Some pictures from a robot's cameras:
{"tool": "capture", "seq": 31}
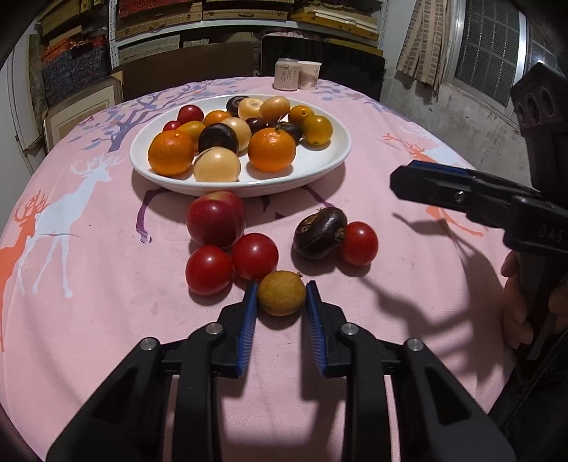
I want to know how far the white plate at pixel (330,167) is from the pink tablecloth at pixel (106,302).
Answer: approx 20 centimetres
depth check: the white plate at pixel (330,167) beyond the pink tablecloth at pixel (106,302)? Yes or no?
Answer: Yes.
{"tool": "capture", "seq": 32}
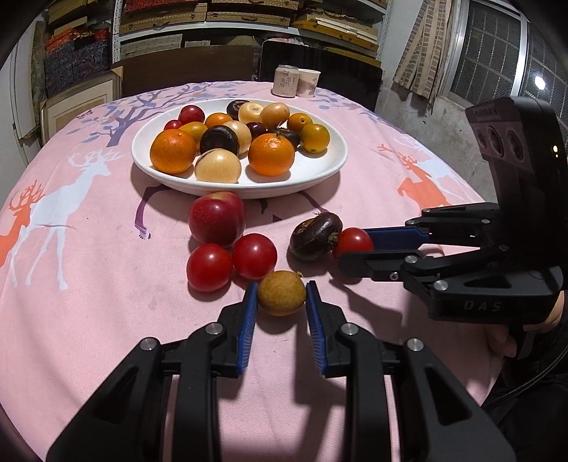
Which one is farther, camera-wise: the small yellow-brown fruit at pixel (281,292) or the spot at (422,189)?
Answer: I think the spot at (422,189).
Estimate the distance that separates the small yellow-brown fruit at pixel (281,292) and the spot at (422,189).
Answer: Around 28 centimetres, point to point.
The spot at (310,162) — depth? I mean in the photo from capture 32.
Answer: I'd say 25 centimetres.
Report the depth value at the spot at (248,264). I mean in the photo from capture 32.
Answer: Roughly 13 centimetres from the viewpoint.
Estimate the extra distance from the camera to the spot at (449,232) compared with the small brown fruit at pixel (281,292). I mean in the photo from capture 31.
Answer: That's about 7 centimetres.
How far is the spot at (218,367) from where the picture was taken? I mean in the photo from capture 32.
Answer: Maybe 6 centimetres.
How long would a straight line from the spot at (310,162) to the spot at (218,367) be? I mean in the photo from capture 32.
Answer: Around 23 centimetres, point to point.
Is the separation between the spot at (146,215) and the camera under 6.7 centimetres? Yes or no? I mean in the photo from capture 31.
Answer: No.
